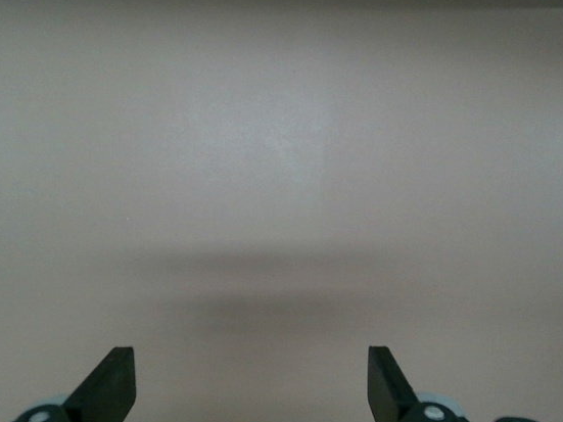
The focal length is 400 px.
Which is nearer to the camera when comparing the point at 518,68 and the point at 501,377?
the point at 518,68

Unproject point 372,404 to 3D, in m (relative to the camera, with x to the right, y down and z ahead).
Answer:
(0.033, 0.071, 0.146)

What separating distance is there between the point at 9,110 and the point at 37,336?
0.318 metres

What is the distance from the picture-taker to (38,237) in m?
0.545

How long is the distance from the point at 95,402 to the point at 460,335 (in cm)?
57.6

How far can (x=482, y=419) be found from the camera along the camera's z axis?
0.596m

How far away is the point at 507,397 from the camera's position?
23.41 inches

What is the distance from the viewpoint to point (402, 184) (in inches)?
21.89

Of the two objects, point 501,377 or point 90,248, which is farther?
point 501,377

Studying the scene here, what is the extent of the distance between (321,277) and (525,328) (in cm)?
31.4

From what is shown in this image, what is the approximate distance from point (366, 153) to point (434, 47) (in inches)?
6.78

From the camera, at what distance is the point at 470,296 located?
577mm

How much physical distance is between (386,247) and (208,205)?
0.258m

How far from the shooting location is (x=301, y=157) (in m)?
0.547

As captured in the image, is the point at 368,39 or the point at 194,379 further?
the point at 194,379

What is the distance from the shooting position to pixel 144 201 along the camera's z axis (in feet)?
1.789

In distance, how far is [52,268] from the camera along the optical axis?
55.0 centimetres

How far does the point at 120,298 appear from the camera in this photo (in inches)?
22.01

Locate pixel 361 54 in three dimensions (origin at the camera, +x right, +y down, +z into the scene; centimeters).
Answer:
(10.9, -21.3, 53.6)

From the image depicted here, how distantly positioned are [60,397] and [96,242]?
0.747 feet

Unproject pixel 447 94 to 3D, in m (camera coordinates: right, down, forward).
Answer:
(0.229, -0.161, 0.545)
